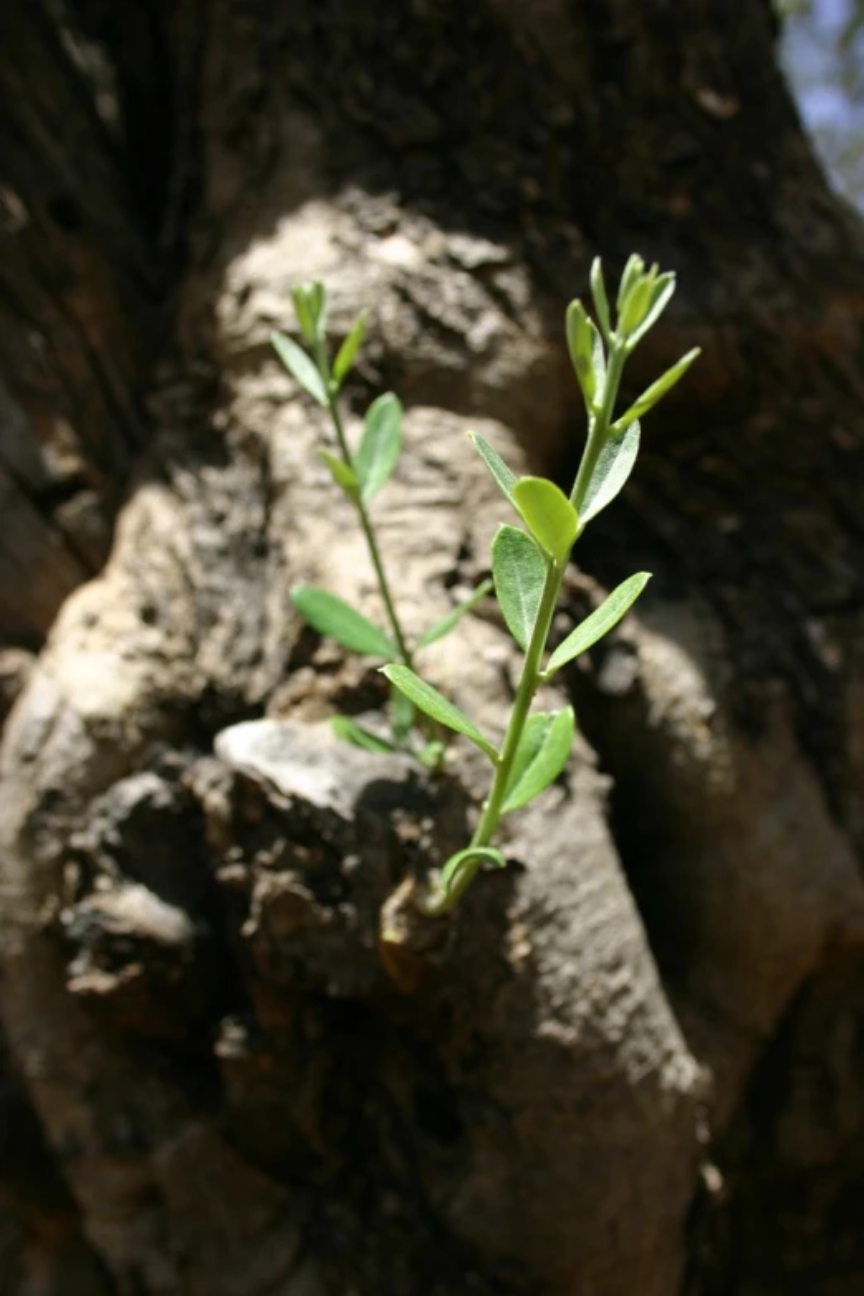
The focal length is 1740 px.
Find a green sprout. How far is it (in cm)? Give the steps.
Location: (512, 553)
Endpoints: (432, 911), (596, 260)
Size in pixels = √((596 - 432)² + (911 - 260)²) = 671 px
Actual size ≈ 10.3 cm
Distance from the camera = focal length · actual size / size in pixels = 1740 · 10.3 / 671 = 26.7 cm
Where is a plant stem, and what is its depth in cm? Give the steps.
Location: (537, 641)
Endpoints: (447, 909), (621, 343)
Size in pixels = √((621 - 447)² + (909 - 343)²) = 592 px
Actual size ≈ 8.9 cm
Distance from the camera = focal length · actual size / size in pixels = 1740 · 8.9 / 592 = 26.2 cm
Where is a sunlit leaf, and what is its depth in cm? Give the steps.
Location: (518, 580)
Endpoints: (513, 527), (523, 651)
Size in pixels = √((523 - 513)² + (651 - 527)²) = 124 px
Actual size ≈ 1.9 cm
Distance from the camera = focal length · actual size / size in pixels = 1740 · 1.9 / 124 = 26.7 cm
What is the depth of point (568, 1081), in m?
0.331
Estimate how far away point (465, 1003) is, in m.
0.334
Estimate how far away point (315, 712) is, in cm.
35.0
